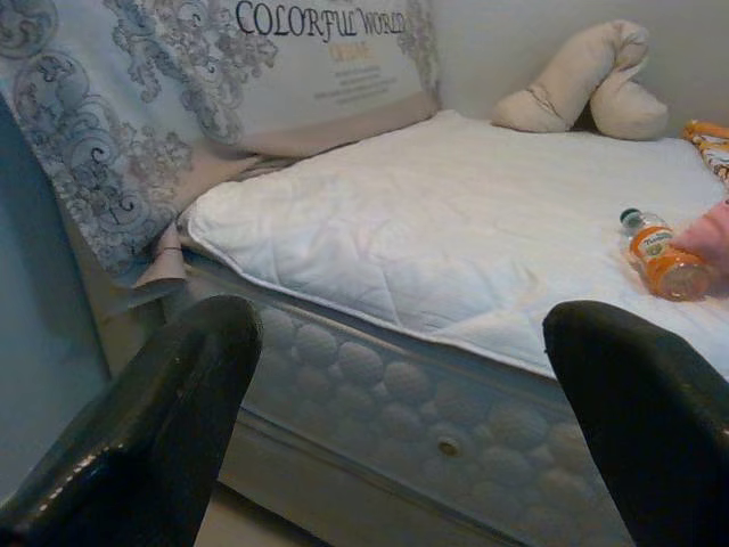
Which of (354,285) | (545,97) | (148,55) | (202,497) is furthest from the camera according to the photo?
(545,97)

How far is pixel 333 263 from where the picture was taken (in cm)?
62.2

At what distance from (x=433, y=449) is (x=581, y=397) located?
0.54 metres

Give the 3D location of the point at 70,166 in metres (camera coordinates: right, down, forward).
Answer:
(-0.398, -0.137, 0.616)

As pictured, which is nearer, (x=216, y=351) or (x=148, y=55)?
(x=216, y=351)

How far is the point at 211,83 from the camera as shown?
0.80m

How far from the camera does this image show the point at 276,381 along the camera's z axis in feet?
2.26

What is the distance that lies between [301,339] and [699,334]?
460 millimetres

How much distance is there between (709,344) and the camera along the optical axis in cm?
46.2

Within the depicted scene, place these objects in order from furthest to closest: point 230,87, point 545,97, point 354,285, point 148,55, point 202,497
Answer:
point 545,97, point 230,87, point 148,55, point 354,285, point 202,497

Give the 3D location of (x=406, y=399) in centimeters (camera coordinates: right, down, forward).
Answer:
(4.5, 16.1, 58.3)

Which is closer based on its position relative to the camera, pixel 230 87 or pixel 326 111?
pixel 230 87

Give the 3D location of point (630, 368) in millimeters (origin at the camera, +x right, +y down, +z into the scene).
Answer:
(42, 16, 75)

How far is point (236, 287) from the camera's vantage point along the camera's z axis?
66.9 centimetres

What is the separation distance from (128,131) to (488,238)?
0.54 meters

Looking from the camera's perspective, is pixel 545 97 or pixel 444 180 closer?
pixel 444 180

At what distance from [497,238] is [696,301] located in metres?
0.24

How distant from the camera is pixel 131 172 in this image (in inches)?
26.26

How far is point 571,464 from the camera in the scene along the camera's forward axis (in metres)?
0.50

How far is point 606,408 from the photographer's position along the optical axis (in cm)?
8.2

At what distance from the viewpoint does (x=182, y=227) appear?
2.311ft

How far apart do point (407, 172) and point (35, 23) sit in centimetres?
61.0

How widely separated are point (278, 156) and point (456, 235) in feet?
1.53
